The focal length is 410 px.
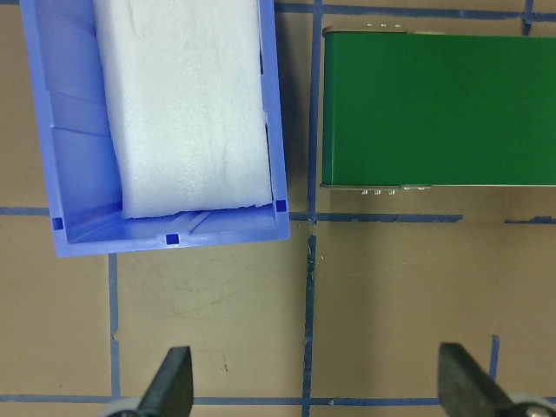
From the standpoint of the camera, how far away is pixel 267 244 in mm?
496

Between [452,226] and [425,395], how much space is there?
22.5 centimetres

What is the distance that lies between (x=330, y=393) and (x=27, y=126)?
1.613ft

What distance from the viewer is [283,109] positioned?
1.555 ft

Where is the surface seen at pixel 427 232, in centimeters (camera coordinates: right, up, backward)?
(17.5, -2.9, -49.9)

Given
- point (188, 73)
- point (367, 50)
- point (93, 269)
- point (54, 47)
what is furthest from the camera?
point (93, 269)

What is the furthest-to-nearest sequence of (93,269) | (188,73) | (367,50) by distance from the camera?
(93,269) → (188,73) → (367,50)

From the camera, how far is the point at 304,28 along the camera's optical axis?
0.461m

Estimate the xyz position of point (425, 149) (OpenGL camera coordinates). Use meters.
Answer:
(0.142, 0.060, -0.411)

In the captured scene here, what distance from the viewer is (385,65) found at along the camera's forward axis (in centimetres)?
40.0

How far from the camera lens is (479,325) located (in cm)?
51.8

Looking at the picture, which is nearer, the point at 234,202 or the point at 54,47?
the point at 54,47

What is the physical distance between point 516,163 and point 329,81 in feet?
0.691

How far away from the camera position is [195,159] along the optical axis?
43.5 cm

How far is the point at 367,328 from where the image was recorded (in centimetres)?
51.3

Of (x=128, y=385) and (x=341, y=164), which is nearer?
(x=341, y=164)

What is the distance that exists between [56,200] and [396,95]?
0.329 meters

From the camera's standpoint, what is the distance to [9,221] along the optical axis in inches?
18.99

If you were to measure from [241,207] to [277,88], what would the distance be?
15.9 cm

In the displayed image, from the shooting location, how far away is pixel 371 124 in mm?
406

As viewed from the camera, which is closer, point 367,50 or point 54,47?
point 54,47

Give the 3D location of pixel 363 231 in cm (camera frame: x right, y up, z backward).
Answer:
(9.6, -2.8, -49.7)

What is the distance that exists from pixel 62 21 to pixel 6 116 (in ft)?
0.554
